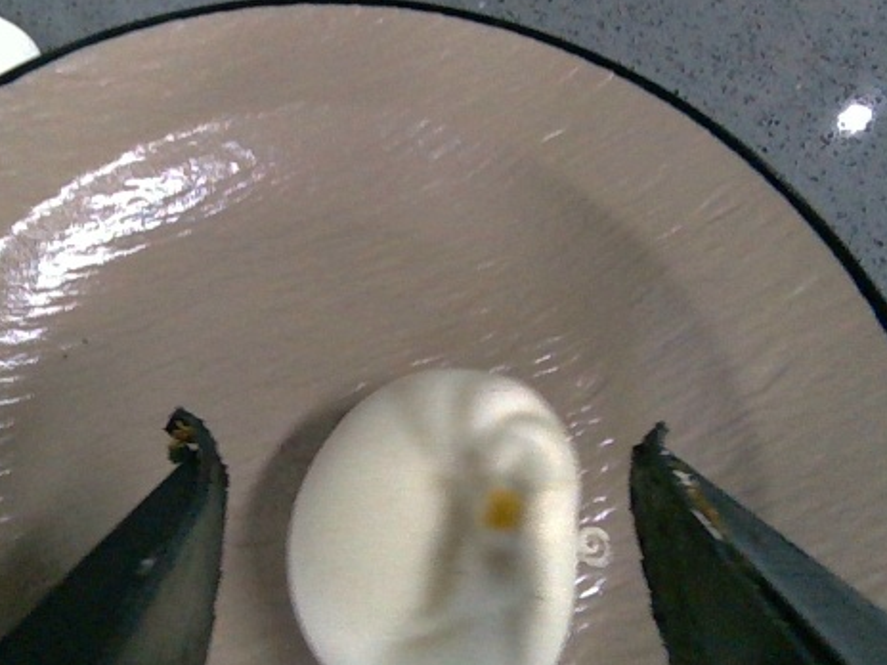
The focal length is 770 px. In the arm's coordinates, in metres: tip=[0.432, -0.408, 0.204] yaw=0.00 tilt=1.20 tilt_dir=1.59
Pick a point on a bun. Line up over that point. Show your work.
Bun: at (431, 545)
Going straight down, the gripper lands at: (412, 524)
Gap right in the picture ≈ 0.003 m
Gap up in the picture ≈ -0.003 m
Picture right, in the arm's axes = (cos(yaw), sin(yaw)) = (cos(0.00), sin(0.00)) = (1.000, 0.000)
Picture up, in the arm's axes = (-sin(yaw), cos(yaw)) = (0.000, 1.000)
Move = gap right × picture right + gap up × picture up = 0.003 × (1.000, 0.000) + (-0.003) × (0.000, 1.000) = (0.003, -0.003) m
New position = tip + move = (0.432, -0.408) + (0.003, -0.003) = (0.435, -0.411) m
Distance to move = √(0.003² + (-0.003)²) = 0.004 m
Lined up already (within 0.02 m)? 0.004 < 0.02, so yes
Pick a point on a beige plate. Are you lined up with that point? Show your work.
Beige plate: at (312, 184)
Going straight down, the gripper lands at: (412, 524)
Gap right in the picture ≈ -0.019 m
Gap up in the picture ≈ 0.091 m
Picture right, in the arm's axes = (cos(yaw), sin(yaw)) = (cos(0.00), sin(0.00)) = (1.000, 0.000)
Picture up, in the arm's axes = (-sin(yaw), cos(yaw)) = (0.000, 1.000)
Move = gap right × picture right + gap up × picture up = -0.019 × (1.000, 0.000) + 0.091 × (0.000, 1.000) = (-0.019, 0.091) m
New position = tip + move = (0.432, -0.408) + (-0.019, 0.091) = (0.413, -0.317) m
Distance to move = √((-0.019)² + 0.091²) = 0.093 m
Lined up (within 0.02 m)? 0.093 ≥ 0.02, so no
